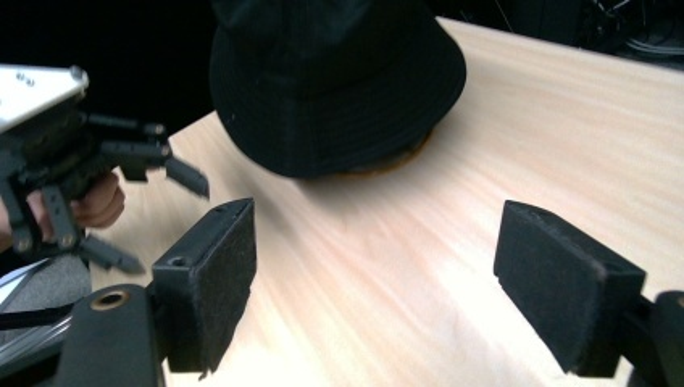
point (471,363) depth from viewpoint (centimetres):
22.5
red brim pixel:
Red brim not visible
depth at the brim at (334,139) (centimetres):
29.3
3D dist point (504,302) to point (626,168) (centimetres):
15.8
